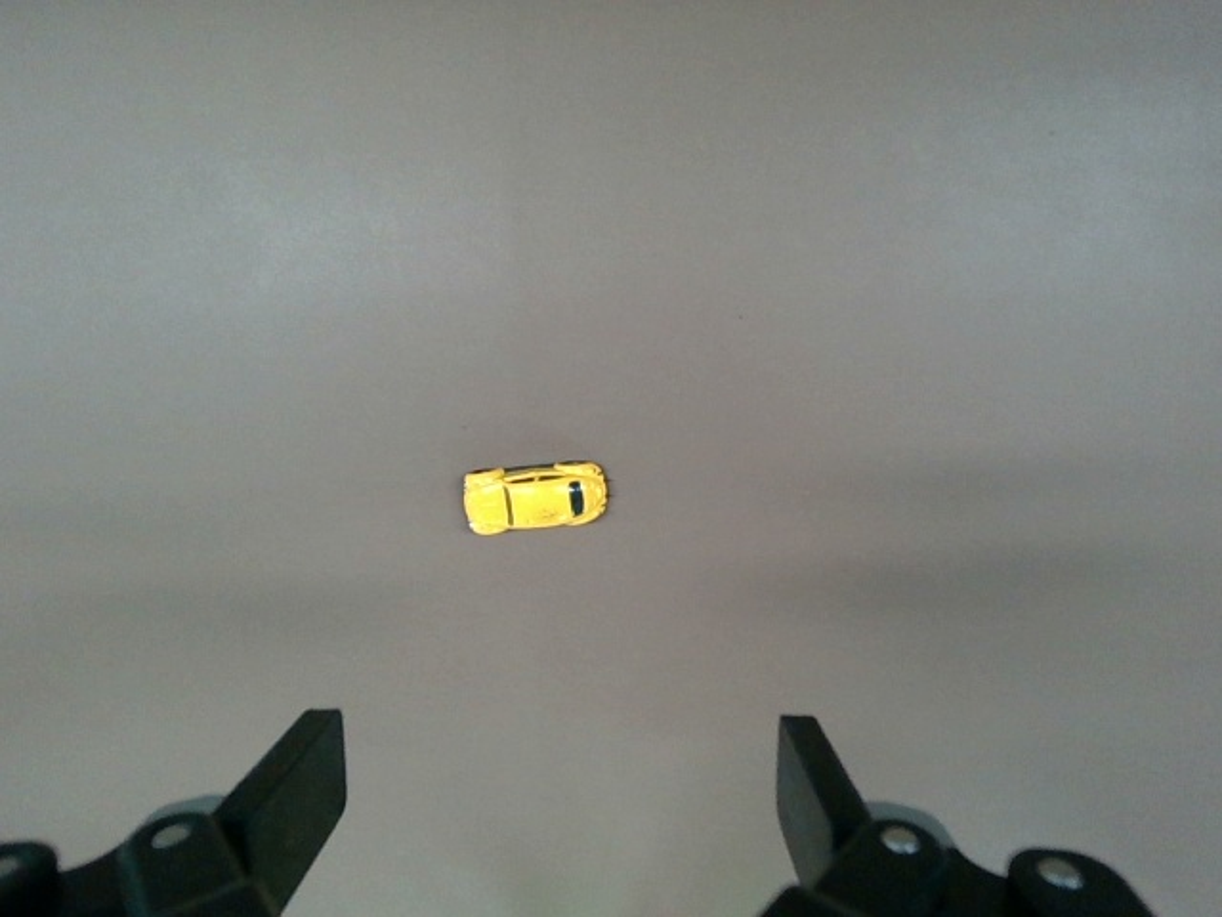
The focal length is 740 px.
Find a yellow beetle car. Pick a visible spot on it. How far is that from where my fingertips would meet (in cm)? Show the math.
Where the fingertips would meet: at (567, 730), depth ≈ 16.4 cm
Yellow beetle car: at (566, 491), depth ≈ 53.0 cm
Forward = object depth − fingertip depth = 53.0 − 16.4 = 36.6 cm
Right of the fingertips ≈ -2.5 cm
Down from the fingertips ≈ -3.8 cm
Straight-line distance = √(forward² + right² + down²) = √(36.6² + (-2.5)² + (-3.8)²) = 36.9 cm
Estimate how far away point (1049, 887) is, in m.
0.093
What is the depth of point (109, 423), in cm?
56.5
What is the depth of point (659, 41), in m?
0.499
